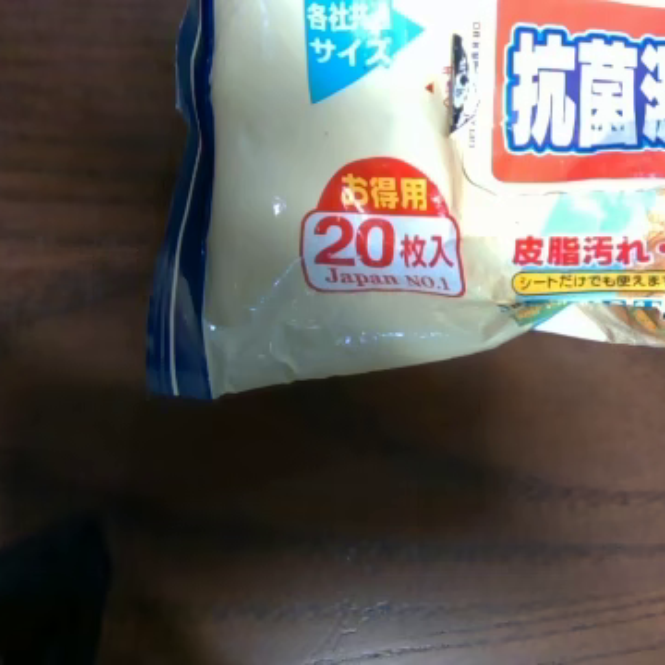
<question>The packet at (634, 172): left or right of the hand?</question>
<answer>right</answer>
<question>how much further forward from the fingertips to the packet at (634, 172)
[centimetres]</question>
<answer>~6.3 centimetres</answer>
